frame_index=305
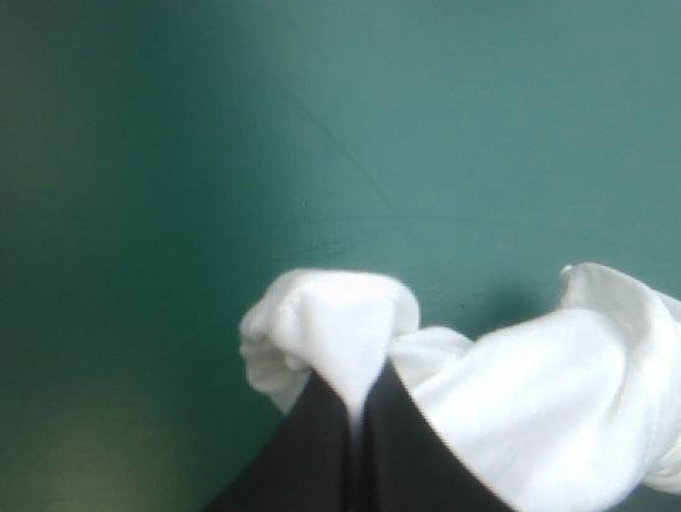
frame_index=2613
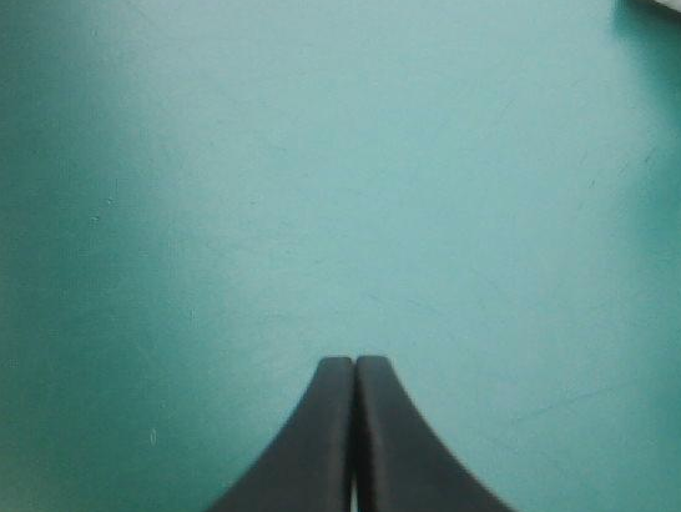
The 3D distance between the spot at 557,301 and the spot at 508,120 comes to 13.7 centimetres.
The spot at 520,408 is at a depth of 37.3 centimetres.
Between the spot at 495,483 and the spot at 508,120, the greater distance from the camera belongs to the spot at 508,120.
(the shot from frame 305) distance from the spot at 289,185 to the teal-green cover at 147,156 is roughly 7.8 centimetres
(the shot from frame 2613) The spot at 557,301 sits 40.0 centimetres from the camera.
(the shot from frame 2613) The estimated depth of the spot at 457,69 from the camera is 45.6 centimetres.
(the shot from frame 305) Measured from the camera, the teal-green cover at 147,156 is 33.6 centimetres away.
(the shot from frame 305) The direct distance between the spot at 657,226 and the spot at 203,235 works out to 24.4 centimetres.
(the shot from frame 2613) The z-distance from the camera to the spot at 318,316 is 38.0 centimetres.
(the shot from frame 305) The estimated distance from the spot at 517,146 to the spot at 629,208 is 6.8 centimetres.
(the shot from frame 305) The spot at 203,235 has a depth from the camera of 33.1 centimetres.
